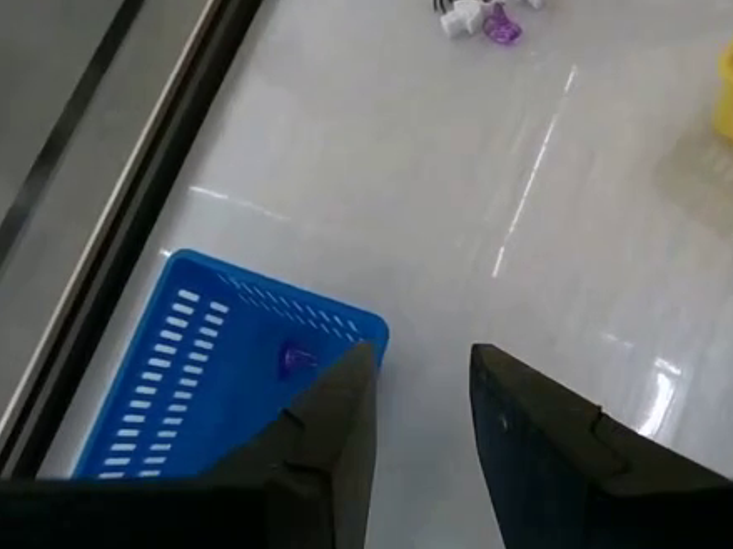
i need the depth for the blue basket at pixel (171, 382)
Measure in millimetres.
about 272 millimetres
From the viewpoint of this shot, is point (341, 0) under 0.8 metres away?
yes
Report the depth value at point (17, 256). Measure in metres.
about 1.447 metres
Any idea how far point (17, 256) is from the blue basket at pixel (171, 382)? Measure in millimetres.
about 1444 millimetres
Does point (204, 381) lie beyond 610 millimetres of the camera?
no
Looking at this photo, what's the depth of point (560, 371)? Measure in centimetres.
about 25.4 centimetres
